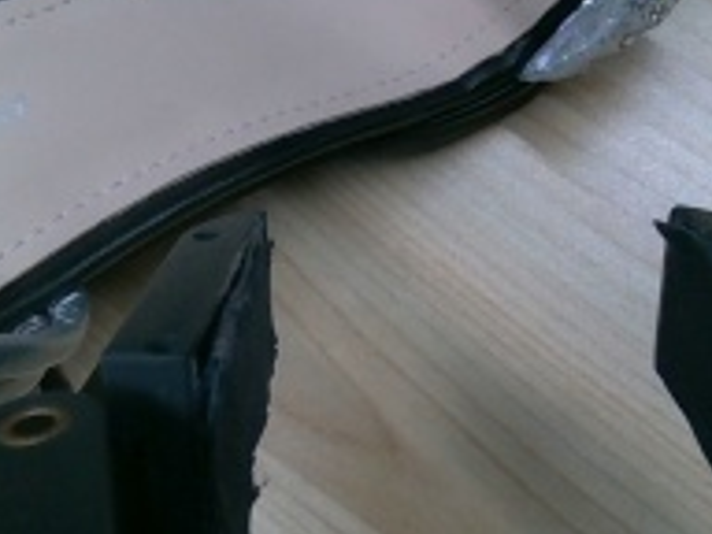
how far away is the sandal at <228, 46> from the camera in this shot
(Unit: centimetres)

It's 13.0 centimetres away.

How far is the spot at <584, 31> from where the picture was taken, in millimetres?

The camera is 132 millimetres from the spot at <584, 31>.

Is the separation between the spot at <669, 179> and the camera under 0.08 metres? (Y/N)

N

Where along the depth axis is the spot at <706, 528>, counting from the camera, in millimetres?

Approximately 136 millimetres.

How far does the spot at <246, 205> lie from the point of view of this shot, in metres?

0.153 metres or so.

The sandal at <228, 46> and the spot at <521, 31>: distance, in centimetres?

About 5.1 centimetres, straight-line.

